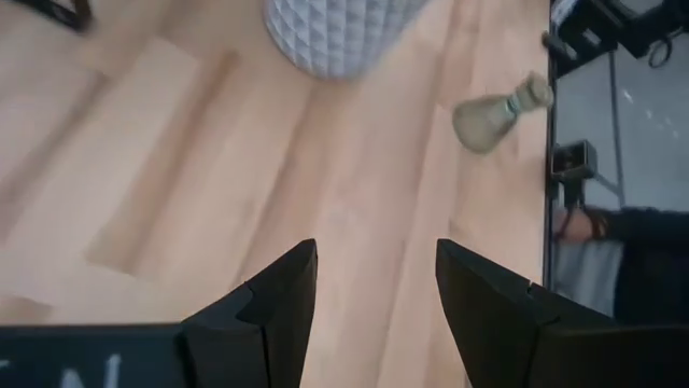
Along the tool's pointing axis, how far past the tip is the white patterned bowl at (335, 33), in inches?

Roughly 8.6 in

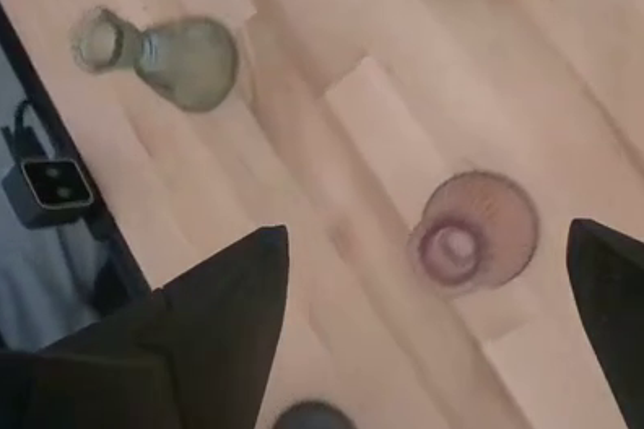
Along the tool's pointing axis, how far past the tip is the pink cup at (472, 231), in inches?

Roughly 4.5 in

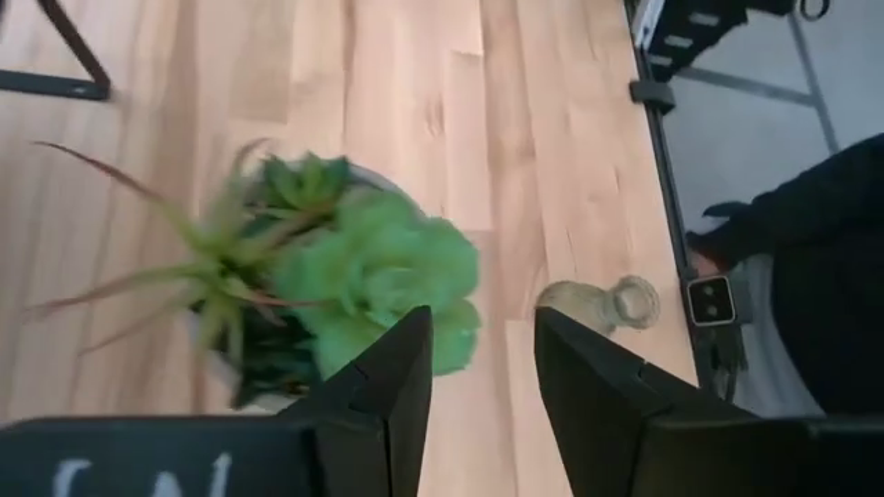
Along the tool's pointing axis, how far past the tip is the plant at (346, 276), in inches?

Roughly 3.1 in

